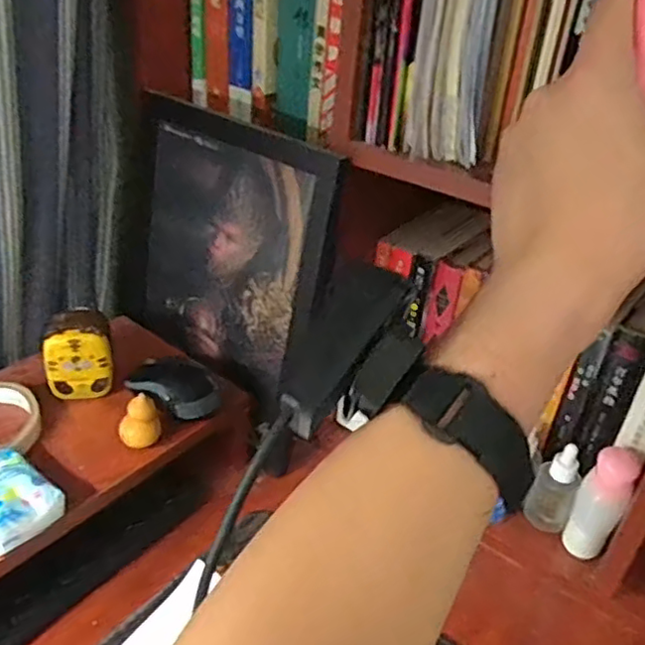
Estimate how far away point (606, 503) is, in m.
0.535
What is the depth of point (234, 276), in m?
0.593
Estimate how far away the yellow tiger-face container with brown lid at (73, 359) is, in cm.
57.1
